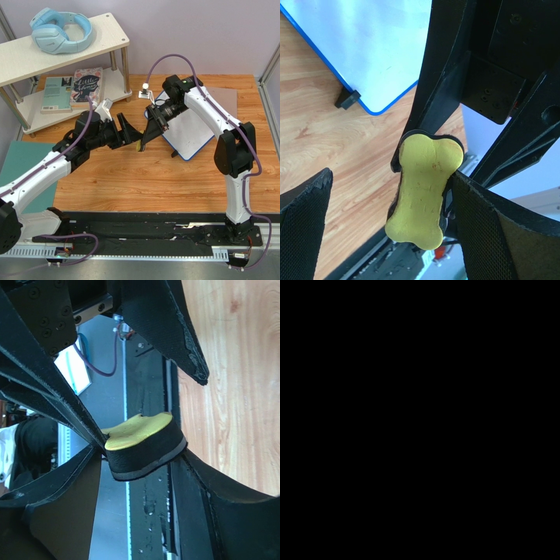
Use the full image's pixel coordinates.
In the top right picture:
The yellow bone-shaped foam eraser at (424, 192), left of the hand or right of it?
Right.
